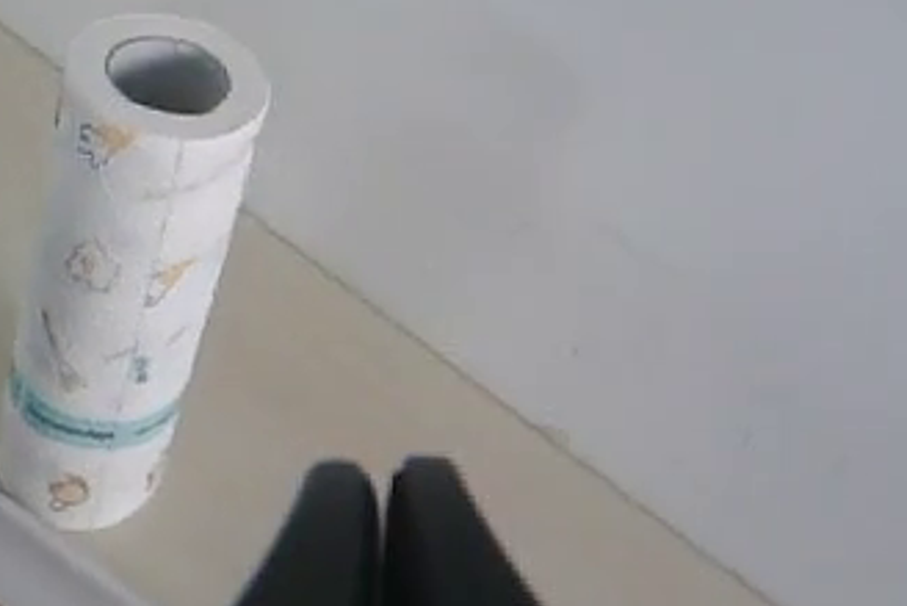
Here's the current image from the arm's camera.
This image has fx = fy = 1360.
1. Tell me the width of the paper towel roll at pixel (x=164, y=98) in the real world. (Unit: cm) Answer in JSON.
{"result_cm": 7.5}
